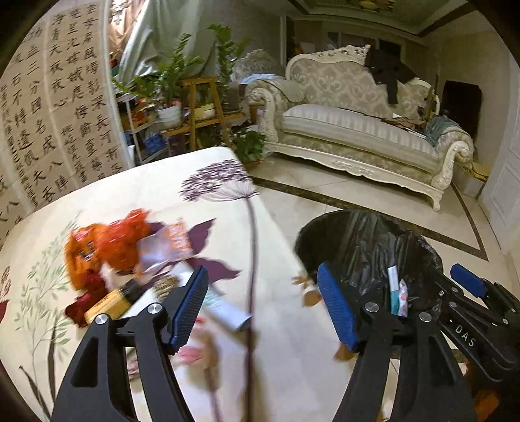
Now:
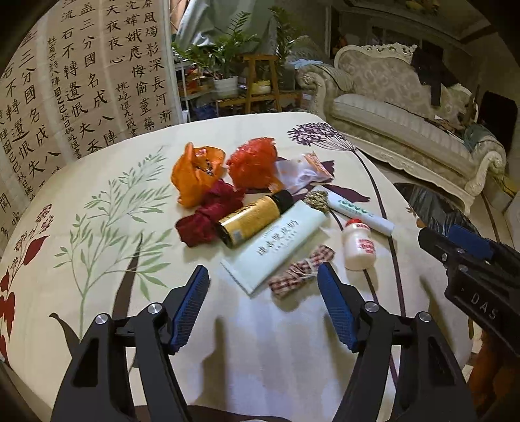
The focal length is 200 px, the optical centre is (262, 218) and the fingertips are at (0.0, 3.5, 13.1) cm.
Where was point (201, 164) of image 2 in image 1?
[84, 248]
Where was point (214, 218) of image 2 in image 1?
[84, 309]
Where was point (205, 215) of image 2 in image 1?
[78, 305]
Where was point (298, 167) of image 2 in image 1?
[159, 243]
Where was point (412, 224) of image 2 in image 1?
[292, 303]
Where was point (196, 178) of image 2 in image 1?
[75, 267]
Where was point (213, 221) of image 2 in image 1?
[83, 311]
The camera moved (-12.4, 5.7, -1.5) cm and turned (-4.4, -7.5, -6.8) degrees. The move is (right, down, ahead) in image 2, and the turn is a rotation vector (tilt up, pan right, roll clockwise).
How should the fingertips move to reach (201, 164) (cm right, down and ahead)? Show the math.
Match in image 1: (84, 248)
Lens distortion: too large to triangulate
Depth ≈ 20.6 cm
Right of the camera ≈ -6.7 cm
Down from the camera ≈ -5.9 cm
From the fingertips = (right, down, depth) - fingertips = (-6.7, -5.9, 20.6) - (0.0, 3.5, 13.1) = (-6.7, -9.4, 7.5) cm
If I closed now, would that point be between the fingertips? no
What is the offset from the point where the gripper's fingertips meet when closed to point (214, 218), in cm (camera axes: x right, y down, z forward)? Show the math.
Match in image 1: (84, 309)
Lens distortion: too large to triangulate
Depth ≈ 16.3 cm
Right of the camera = (x - centre x) · depth / focal length = (214 - 262) · 16.3 / 200 = -3.9 cm
Down from the camera = (y - centre y) · depth / focal length = (218 - 218) · 16.3 / 200 = 0.0 cm
From the fingertips = (right, down, depth) - fingertips = (-3.9, 0.0, 16.3) - (0.0, 3.5, 13.1) = (-3.9, -3.5, 3.2) cm
If I closed now, would that point be between the fingertips? no
